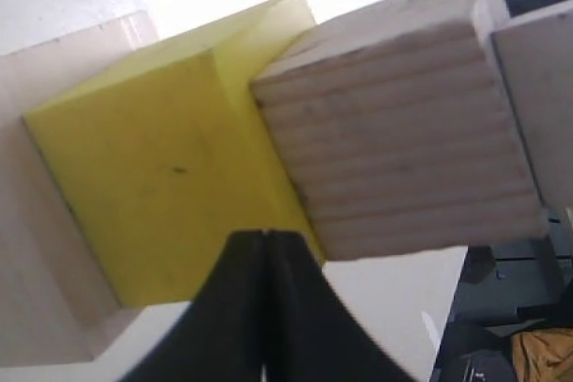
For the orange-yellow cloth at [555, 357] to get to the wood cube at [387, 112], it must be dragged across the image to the left.
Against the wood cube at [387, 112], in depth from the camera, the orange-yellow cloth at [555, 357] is farther.
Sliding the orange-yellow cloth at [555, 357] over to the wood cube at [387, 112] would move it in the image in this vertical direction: up.
